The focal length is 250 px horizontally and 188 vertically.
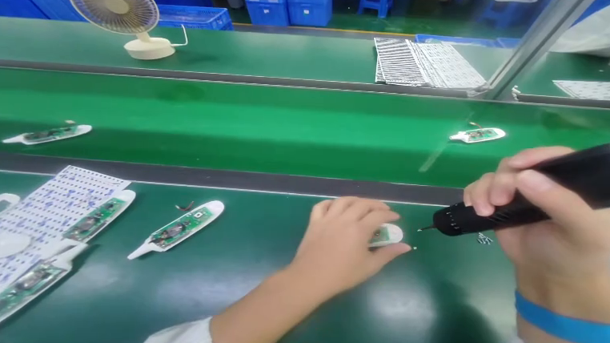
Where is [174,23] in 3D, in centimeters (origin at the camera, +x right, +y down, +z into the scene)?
(-94.2, -142.2, 172.9)

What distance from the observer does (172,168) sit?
440 millimetres

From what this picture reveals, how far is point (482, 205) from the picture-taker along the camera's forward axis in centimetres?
18.0

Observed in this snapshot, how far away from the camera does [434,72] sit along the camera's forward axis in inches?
22.35

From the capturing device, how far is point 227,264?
1.161 ft

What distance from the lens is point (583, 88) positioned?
515mm

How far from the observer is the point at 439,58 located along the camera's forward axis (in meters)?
0.621

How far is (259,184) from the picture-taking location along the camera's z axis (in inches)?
15.79

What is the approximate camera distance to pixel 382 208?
306mm

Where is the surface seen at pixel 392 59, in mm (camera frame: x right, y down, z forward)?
(239, -405, 599)

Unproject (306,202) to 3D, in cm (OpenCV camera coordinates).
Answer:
(0.6, 5.9, 38.6)

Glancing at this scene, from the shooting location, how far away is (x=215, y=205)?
38.3cm
